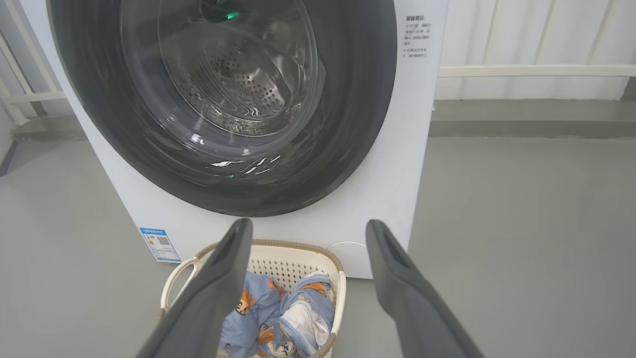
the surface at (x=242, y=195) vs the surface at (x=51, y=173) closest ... The surface at (x=242, y=195).
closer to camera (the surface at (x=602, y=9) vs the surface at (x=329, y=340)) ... The surface at (x=329, y=340).
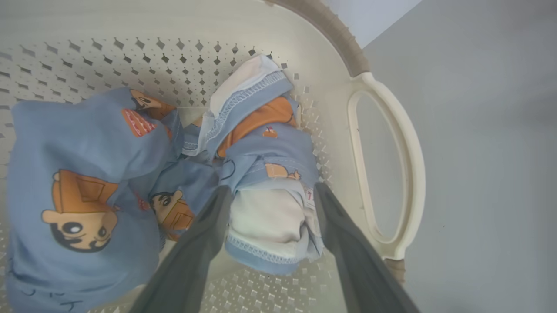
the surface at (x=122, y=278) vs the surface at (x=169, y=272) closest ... The surface at (x=169, y=272).
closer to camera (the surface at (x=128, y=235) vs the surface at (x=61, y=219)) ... The surface at (x=61, y=219).
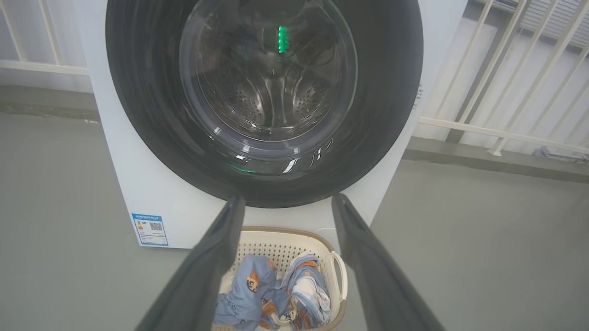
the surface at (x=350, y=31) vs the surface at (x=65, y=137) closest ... The surface at (x=350, y=31).
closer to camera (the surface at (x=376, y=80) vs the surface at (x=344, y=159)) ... The surface at (x=376, y=80).
